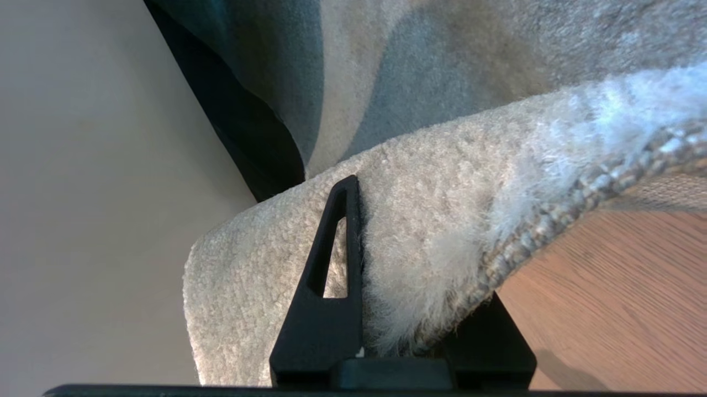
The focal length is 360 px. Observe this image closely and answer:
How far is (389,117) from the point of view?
0.360 m

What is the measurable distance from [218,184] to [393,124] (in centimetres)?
19.3

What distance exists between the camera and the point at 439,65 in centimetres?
27.5

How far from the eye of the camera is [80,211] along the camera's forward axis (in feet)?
0.875

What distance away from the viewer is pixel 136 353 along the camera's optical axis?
36.1 centimetres

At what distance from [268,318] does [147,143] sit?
21.5 centimetres

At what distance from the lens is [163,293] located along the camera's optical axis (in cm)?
35.7

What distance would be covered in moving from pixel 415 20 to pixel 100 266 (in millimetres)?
322

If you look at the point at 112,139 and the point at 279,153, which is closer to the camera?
the point at 112,139

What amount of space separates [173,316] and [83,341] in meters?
0.085

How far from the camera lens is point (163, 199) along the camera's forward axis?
0.320 metres

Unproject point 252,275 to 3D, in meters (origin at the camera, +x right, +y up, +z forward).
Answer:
(-0.047, -0.037, 0.168)

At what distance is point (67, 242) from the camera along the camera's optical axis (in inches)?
10.55

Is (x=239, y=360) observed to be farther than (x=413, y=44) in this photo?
No

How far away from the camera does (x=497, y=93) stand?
25.2cm

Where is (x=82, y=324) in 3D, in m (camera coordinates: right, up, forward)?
(-0.230, -0.109, 0.301)

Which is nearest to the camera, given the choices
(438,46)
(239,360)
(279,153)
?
(239,360)

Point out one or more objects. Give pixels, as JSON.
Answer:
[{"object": "woven edging", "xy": [579, 193]}]
